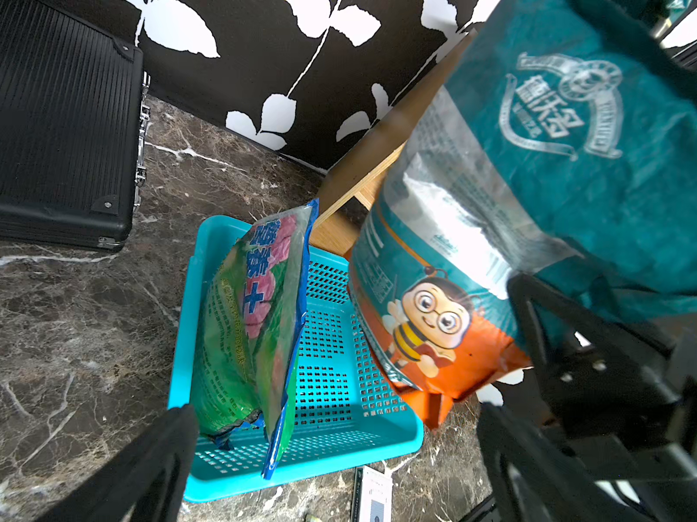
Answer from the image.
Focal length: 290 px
### Tell me which of the spot at (170, 147) and the spot at (302, 87) is more distant from the lens. Reply in plain English.
It's the spot at (302, 87).

### Distance to the spot at (200, 423) exceeds distance to the spot at (414, 225) by how much (mm)? Reply in plain English.
Estimated 78mm.

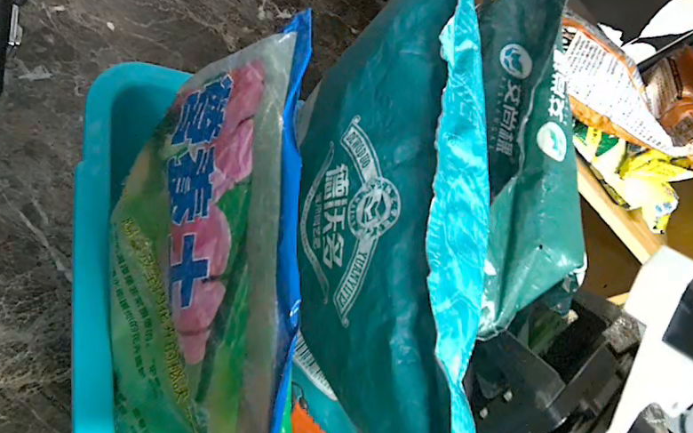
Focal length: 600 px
### Tell me which of the spot at (251, 363) and the spot at (186, 109) is more distant from the lens. Reply in plain English.
It's the spot at (186, 109).

### Distance to the spot at (70, 179) exceeds distance to the spot at (89, 158) by how much (mm)? Reply in plain English.
Estimated 101mm.

